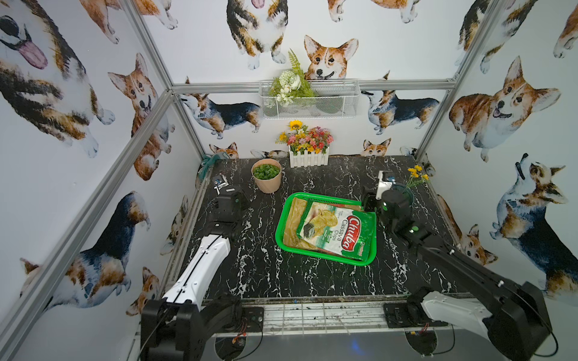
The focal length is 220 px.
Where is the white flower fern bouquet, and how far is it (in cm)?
(290, 85), 79.9 cm
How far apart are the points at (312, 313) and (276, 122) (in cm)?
82.7
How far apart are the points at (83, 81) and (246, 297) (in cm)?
79.3
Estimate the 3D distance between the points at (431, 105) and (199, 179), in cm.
121.1
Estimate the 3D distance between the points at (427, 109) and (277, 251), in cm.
94.1
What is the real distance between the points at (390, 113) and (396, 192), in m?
0.603
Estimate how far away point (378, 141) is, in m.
1.216
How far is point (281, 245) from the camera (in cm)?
82.1
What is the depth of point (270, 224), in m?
0.987
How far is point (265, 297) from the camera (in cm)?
80.0
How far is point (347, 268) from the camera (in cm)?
86.3
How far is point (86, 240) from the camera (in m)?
0.532
